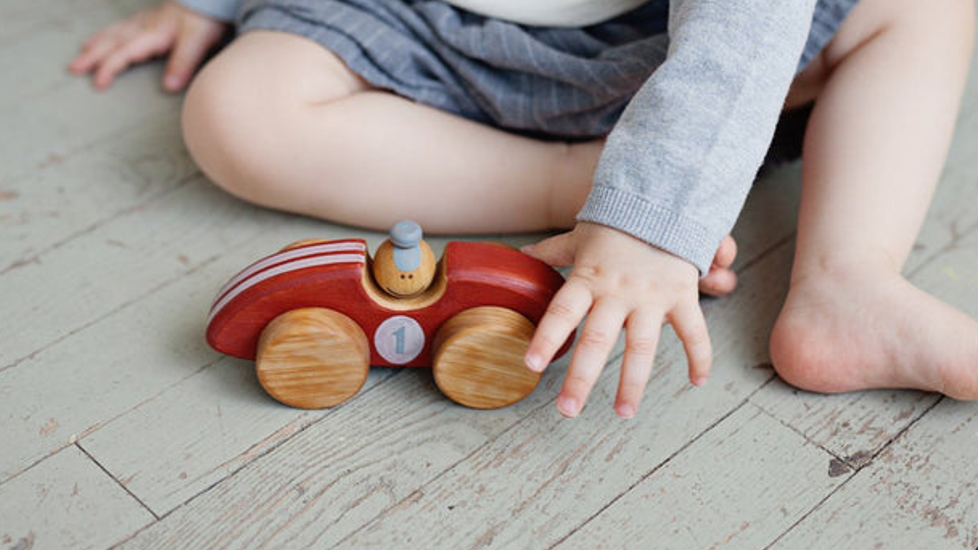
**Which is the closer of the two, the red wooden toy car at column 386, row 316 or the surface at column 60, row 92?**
The red wooden toy car at column 386, row 316.

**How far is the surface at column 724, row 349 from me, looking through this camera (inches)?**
Around 30.5 inches.

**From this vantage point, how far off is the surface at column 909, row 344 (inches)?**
Around 29.1 inches.

